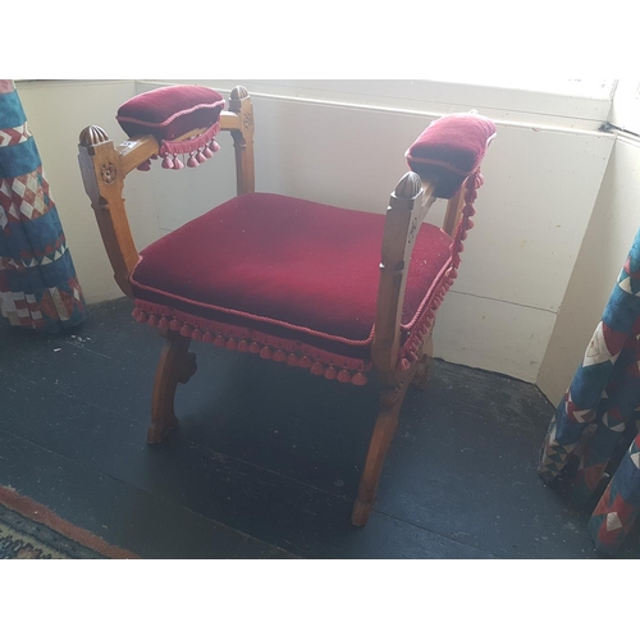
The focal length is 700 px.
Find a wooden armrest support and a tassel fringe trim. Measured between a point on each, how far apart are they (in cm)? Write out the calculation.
Wooden armrest support: pixel (132, 156), depth ≈ 128.4 cm
Tassel fringe trim: pixel (255, 343), depth ≈ 131.9 cm
Offset in the image plane ≈ 41.0 cm
Depth offset = 131.9 − 128.4 = 3.5 cm
Distance = √(offset in the image plane² + depth offset²) = √(41.0² + 3.5²) = 41.1 cm
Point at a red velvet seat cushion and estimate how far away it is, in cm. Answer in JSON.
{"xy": [284, 270], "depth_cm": 133.8}
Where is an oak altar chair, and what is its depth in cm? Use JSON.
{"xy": [287, 259], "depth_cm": 139.1}
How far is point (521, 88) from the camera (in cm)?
162.3
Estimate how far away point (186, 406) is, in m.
1.75
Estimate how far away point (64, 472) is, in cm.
155.1
